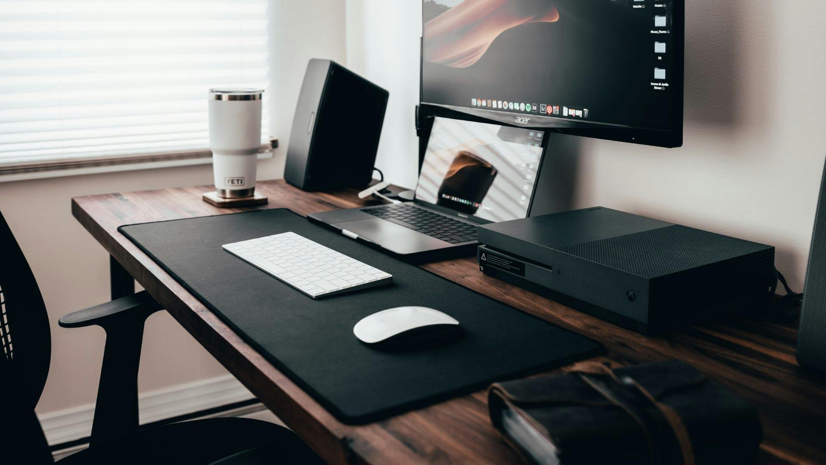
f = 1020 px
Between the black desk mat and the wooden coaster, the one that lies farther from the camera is the wooden coaster.
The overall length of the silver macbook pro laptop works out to 1 ft.
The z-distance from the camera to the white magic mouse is 4 ft.
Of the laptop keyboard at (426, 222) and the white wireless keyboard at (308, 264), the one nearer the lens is the white wireless keyboard.
